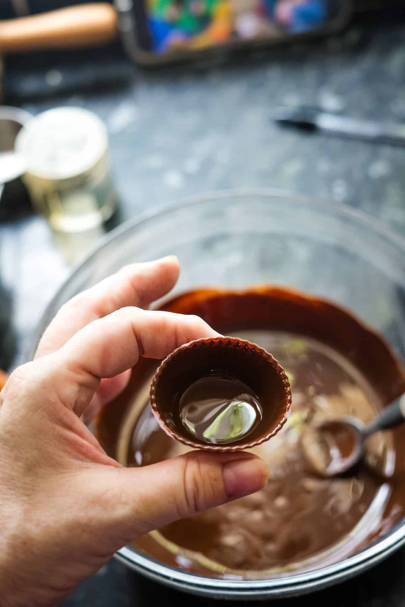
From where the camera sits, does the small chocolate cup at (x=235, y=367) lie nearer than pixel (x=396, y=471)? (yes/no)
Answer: yes
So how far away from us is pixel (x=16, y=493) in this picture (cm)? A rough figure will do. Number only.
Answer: 28
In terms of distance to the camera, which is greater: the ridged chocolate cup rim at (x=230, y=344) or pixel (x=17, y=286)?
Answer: pixel (x=17, y=286)
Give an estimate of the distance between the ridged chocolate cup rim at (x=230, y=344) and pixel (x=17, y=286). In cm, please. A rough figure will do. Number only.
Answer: 19
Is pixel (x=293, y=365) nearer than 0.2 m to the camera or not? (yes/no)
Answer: no
